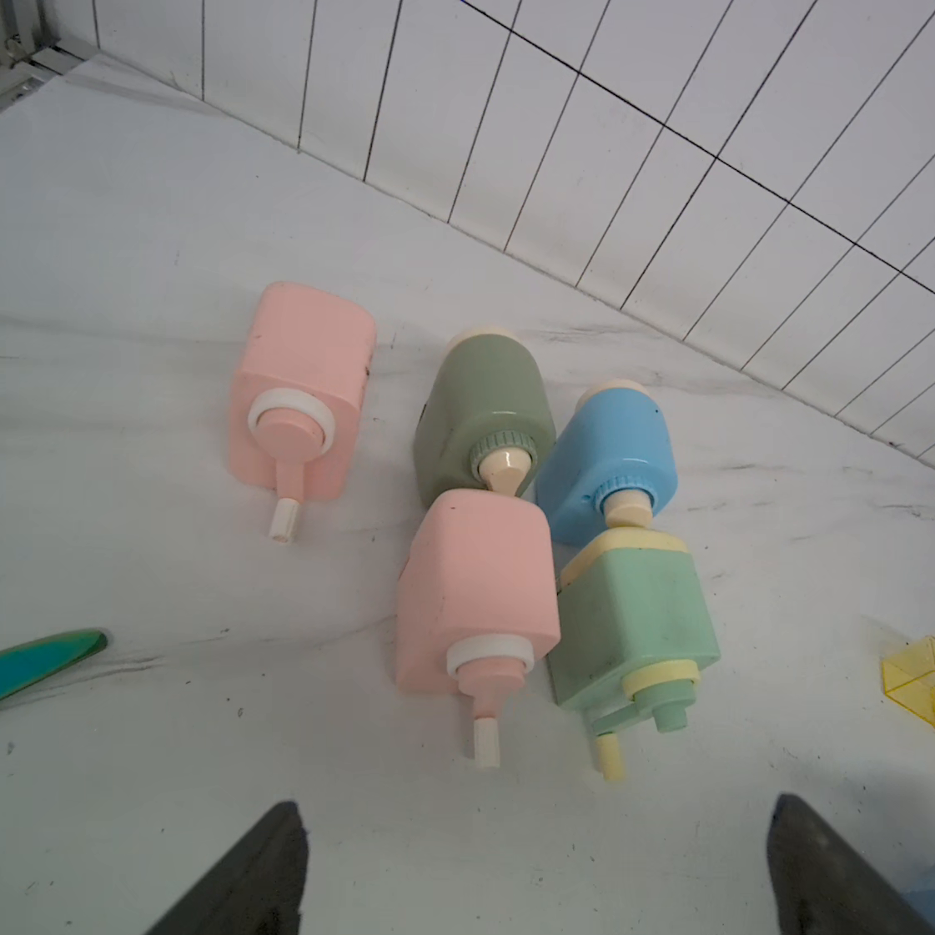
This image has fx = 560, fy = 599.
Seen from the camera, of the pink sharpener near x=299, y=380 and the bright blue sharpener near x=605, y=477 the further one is the bright blue sharpener.
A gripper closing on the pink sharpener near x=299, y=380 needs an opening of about 54mm.
